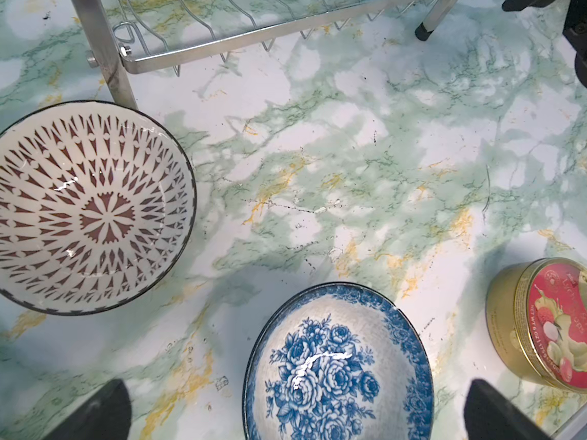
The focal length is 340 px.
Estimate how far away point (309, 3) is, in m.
0.350
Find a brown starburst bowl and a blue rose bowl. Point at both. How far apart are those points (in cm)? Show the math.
Brown starburst bowl: pixel (77, 215), depth ≈ 22.8 cm
Blue rose bowl: pixel (337, 384), depth ≈ 24.8 cm
Offset across the image ≈ 20.9 cm
Depth offset = 24.8 - 22.8 = 2.0 cm
Straight-line distance = √(offset across the image² + depth offset²) = √(20.9² + 2.0²) = 21.0 cm
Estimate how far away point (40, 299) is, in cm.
17.9
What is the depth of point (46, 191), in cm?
21.8
